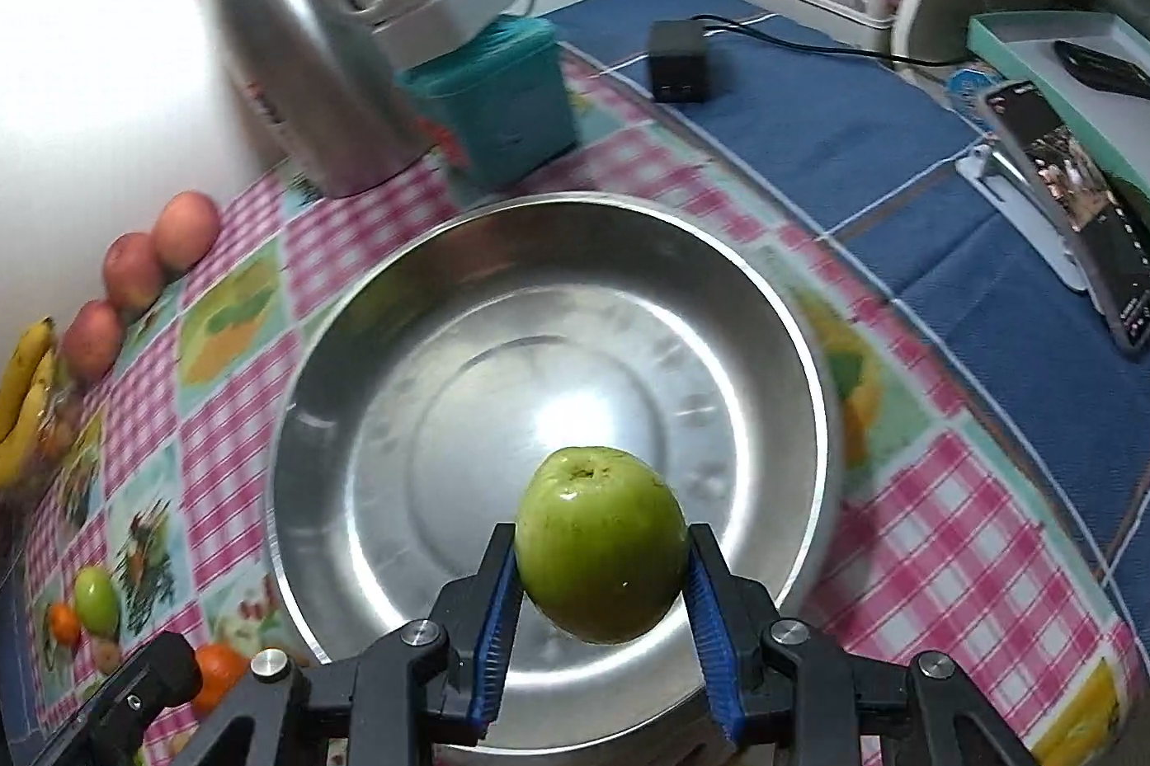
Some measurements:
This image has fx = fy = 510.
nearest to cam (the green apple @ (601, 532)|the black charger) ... the green apple
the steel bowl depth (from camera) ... 9.1 inches
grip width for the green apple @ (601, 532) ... 1.4 inches
